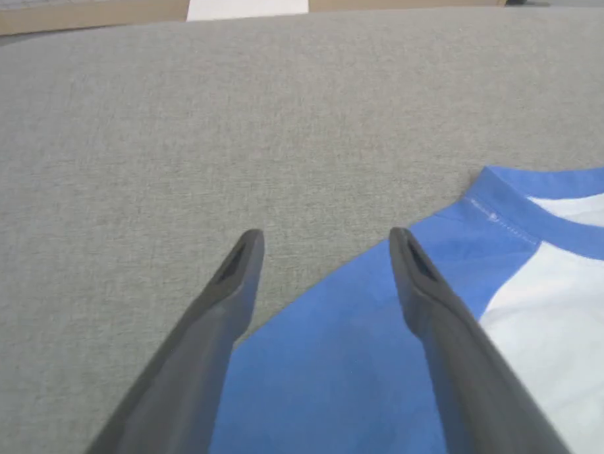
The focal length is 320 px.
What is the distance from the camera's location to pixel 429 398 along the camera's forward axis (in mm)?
149

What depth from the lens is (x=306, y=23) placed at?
0.854ft

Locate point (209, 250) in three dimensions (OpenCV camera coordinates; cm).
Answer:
(-5.2, 1.3, 18.5)

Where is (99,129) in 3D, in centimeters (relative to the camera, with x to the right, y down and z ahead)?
(-14.0, -6.8, 22.5)

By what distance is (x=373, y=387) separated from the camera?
0.513 feet

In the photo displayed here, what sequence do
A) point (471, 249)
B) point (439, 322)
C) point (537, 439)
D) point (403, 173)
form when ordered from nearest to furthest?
point (537, 439)
point (439, 322)
point (471, 249)
point (403, 173)

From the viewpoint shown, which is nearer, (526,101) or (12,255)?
(12,255)

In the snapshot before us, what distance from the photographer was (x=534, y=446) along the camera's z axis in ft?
0.178

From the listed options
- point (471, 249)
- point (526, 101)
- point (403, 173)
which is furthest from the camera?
point (526, 101)

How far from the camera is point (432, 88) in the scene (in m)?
0.225

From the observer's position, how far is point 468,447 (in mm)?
63

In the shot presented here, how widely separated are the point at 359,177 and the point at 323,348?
10.0 cm

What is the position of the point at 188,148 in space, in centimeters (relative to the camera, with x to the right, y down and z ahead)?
(-7.4, -5.2, 21.3)

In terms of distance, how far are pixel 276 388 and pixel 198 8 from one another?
669mm

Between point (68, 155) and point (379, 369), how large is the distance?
0.235 meters

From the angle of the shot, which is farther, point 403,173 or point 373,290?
point 403,173

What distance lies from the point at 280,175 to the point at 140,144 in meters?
0.098

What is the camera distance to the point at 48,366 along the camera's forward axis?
16.9 cm

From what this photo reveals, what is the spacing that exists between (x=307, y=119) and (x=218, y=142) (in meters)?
0.061

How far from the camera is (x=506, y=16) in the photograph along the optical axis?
10.17 inches

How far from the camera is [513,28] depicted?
254 mm

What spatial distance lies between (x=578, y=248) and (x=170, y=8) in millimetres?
877

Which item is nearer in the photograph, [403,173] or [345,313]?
[345,313]
